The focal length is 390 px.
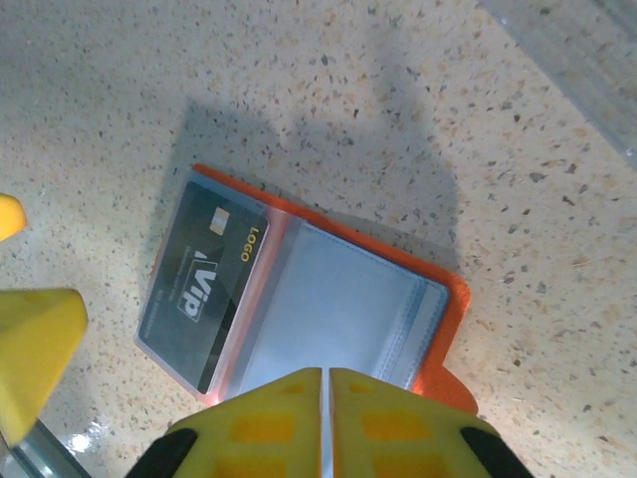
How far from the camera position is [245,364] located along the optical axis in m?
0.164

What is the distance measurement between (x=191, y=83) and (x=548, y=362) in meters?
0.203

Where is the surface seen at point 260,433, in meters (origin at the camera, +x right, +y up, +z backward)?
(-0.011, -0.036, -0.073)

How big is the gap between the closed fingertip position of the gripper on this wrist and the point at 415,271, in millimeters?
57

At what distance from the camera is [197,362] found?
176 millimetres

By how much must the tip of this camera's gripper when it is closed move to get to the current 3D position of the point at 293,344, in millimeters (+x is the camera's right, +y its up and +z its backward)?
(-12, -5, -59)

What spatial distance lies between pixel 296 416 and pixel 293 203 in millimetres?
113

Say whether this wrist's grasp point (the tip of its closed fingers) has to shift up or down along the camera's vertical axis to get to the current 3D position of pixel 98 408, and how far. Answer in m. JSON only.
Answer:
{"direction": "down", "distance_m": 0.063}

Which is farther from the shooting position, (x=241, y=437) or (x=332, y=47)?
(x=332, y=47)

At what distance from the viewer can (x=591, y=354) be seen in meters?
0.117

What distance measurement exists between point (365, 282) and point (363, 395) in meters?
0.067

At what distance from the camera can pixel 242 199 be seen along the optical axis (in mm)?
169

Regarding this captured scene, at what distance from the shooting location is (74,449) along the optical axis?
237 mm

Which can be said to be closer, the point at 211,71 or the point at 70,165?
the point at 211,71

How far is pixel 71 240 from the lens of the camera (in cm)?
24.9

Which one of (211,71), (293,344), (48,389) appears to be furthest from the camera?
(211,71)

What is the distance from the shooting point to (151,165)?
0.215m

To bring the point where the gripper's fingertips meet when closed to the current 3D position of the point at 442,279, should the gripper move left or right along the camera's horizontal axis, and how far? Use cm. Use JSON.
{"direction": "right", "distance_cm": 4.0}

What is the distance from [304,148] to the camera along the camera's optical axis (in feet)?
0.555

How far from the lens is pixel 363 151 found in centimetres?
15.6

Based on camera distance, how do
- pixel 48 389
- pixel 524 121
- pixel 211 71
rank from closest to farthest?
pixel 48 389, pixel 524 121, pixel 211 71

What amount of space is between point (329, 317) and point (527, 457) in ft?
0.257

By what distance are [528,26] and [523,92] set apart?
2.2 centimetres

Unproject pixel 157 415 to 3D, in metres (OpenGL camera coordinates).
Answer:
(-0.086, -0.091, -0.204)

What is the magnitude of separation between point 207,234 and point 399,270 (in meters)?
0.091

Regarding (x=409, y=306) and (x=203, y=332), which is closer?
(x=409, y=306)

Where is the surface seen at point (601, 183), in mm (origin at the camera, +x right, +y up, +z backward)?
(86, 18, -118)
